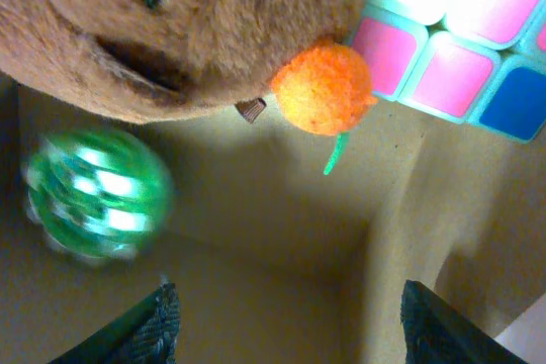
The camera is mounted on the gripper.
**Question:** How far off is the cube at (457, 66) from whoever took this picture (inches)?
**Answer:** approx. 3.1 in

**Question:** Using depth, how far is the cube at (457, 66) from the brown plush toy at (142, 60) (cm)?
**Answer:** approx. 7.4 cm

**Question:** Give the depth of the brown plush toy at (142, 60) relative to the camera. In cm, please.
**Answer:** approx. 7.0 cm

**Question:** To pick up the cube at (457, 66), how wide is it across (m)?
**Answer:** approx. 0.018 m

